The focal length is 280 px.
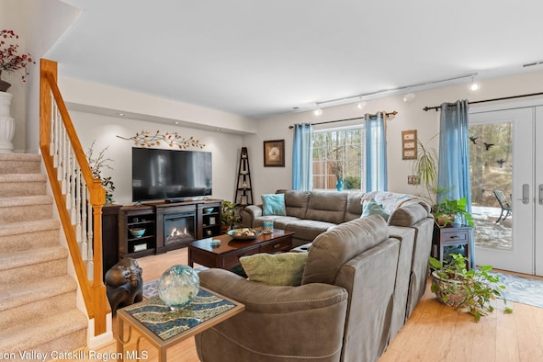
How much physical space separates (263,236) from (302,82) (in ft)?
6.82

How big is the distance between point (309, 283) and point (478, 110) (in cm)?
369

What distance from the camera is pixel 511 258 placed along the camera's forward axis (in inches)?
140

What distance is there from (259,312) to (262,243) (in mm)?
1840

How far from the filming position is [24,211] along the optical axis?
2384 mm

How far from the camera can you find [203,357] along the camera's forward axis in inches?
65.3

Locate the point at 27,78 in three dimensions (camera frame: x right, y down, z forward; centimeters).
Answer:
(-278, -117, 315)

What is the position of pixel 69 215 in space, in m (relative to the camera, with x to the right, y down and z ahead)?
(-1.68, 0.28, 2.32)

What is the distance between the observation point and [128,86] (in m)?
3.85

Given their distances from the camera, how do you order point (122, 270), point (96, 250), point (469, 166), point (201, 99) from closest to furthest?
point (96, 250) < point (122, 270) < point (469, 166) < point (201, 99)

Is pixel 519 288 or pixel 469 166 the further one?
pixel 469 166

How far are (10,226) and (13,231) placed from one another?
2.9 inches

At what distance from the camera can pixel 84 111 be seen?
4006 millimetres

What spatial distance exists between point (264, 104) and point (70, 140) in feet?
10.4

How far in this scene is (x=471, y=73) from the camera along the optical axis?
3.38 m

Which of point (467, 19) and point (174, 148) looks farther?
point (174, 148)

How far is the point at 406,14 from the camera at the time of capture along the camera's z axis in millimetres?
2121

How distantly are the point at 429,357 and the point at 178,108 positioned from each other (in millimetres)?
4471

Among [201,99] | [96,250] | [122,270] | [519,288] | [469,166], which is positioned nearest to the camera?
[96,250]

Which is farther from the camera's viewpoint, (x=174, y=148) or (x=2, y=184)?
(x=174, y=148)

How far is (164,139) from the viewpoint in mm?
4983

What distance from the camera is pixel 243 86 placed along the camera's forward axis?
12.7 ft

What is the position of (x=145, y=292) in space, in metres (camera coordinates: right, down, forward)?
(-1.31, 1.16, 2.92)
